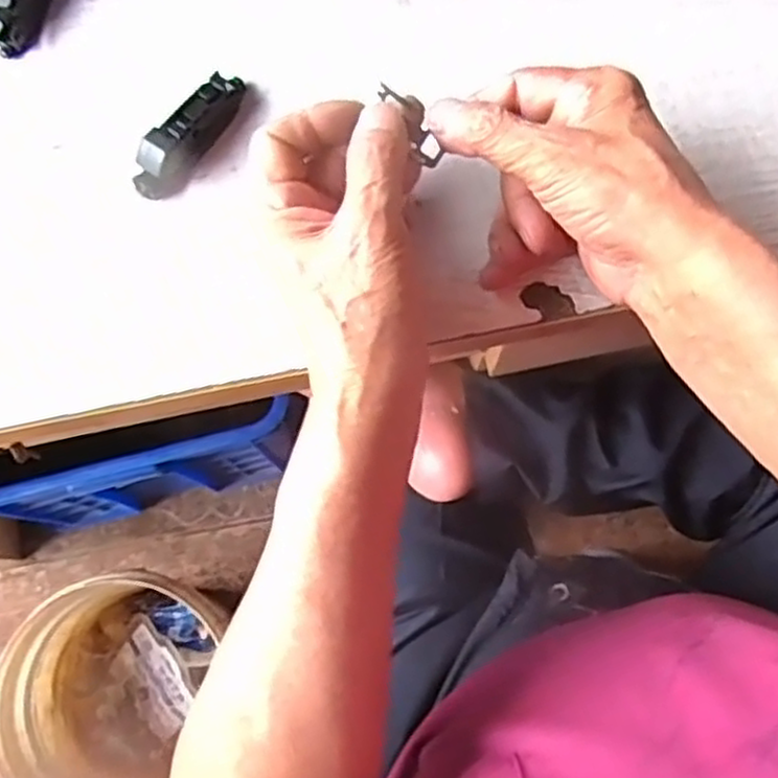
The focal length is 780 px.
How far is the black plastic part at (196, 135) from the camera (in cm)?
39.7
